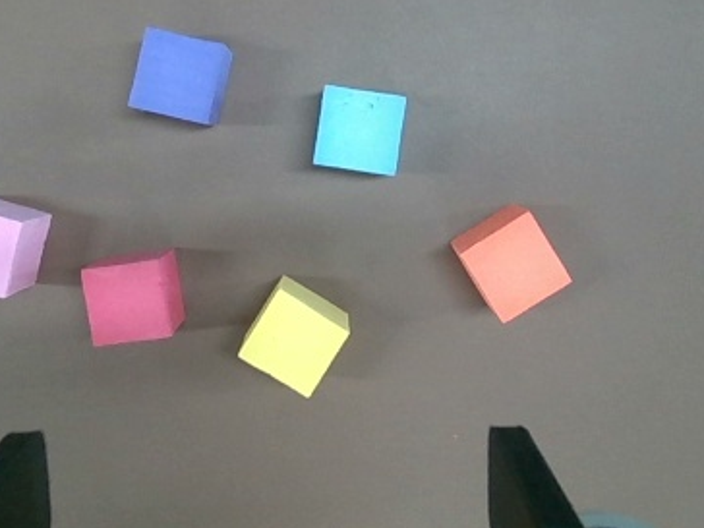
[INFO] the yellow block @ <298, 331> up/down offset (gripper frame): down: 10 cm
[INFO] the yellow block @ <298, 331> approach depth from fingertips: 38 cm
